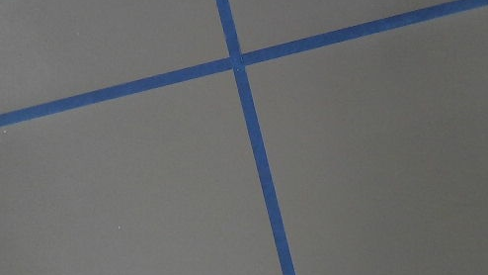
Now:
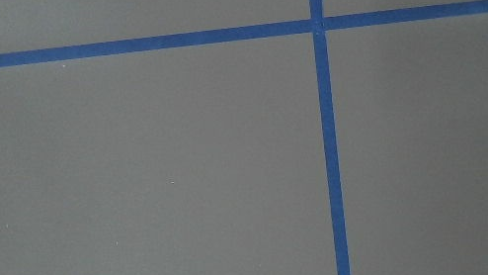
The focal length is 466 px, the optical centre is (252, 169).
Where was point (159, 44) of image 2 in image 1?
[91, 99]
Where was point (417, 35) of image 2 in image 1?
[333, 58]
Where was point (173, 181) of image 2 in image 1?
[120, 227]
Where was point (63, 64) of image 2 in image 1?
[5, 130]
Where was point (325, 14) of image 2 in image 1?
[243, 51]
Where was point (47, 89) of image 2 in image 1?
out of view
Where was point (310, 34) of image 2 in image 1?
[231, 71]
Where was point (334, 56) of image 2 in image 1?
[256, 89]
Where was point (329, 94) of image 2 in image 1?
[257, 125]
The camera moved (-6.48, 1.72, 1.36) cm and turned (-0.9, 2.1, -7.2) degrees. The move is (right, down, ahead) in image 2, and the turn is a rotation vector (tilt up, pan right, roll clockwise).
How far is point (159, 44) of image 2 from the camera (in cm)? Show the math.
In image 1: (91, 99)
Lens distortion: small
Without the rotation = (91, 99) rotated by (0.9, -2.1, 7.2) degrees = (82, 69)
Shift in x = 82 - 159 = -77 px
Pixels from centre = 82 - 252 = -170 px
Depth = (focal length · move right - pixels from centre · move ahead) / shift = (466 · (-6.48) - (-170) · 1.36) / (-77) = (-3019.68 - (-231.2)) / (-77) = -2788.48 / (-77) = 36.2 cm
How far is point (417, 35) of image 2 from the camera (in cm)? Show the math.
In image 1: (333, 58)
Lens distortion: small
Without the rotation = (333, 58) rotated by (0.9, -2.1, 7.2) degrees = (329, 61)
Shift in x = 329 - 417 = -88 px
Pixels from centre = 329 - 252 = 77 px
Depth = (focal length · move right - pixels from centre · move ahead) / shift = (466 · (-6.48) - 77 · 1.36) / (-88) = (-3019.68 - 104.72) / (-88) = -3124.4 / (-88) = 35.5 cm
